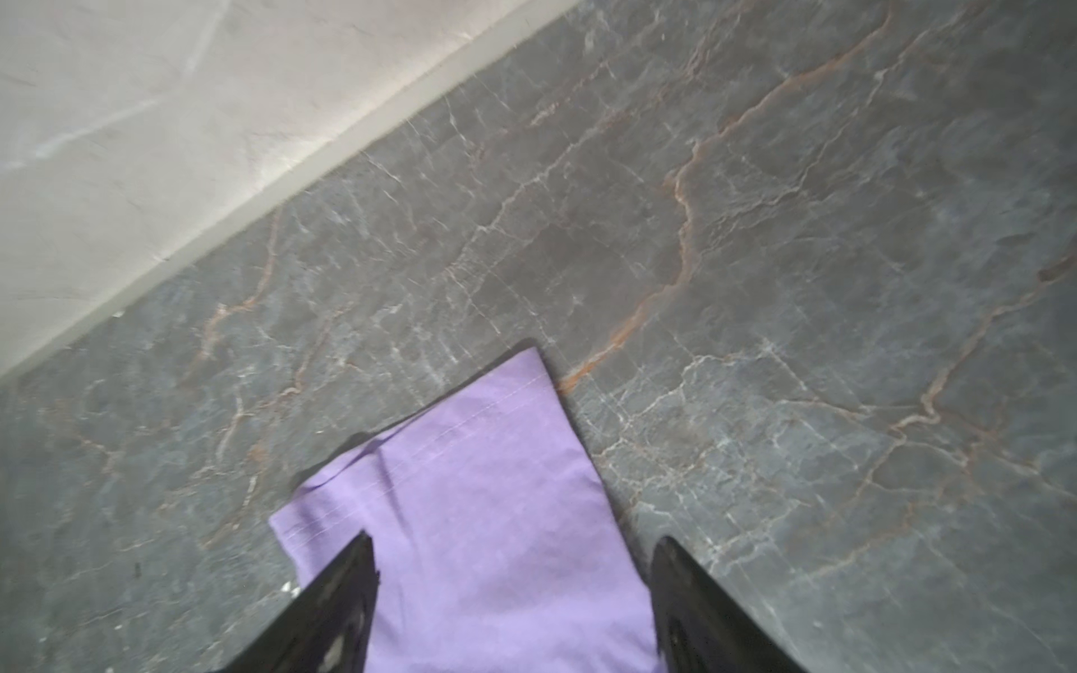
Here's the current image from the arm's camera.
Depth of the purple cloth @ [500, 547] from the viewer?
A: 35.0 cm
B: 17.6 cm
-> B
